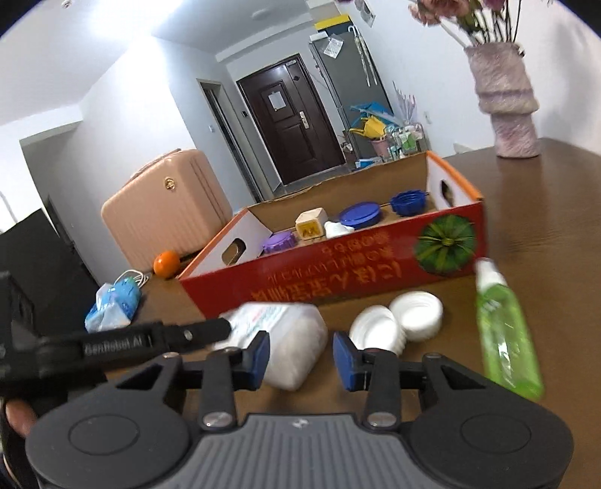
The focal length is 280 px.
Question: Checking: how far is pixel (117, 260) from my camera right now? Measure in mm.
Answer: 3328 mm

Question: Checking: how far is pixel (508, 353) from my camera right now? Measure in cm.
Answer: 12.1 cm

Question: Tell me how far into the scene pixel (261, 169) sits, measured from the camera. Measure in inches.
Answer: 161.7 in

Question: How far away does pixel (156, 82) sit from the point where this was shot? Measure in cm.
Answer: 211.7 cm

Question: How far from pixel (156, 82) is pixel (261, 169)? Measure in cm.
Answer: 221.0 cm

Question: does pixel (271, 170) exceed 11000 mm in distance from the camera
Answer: No

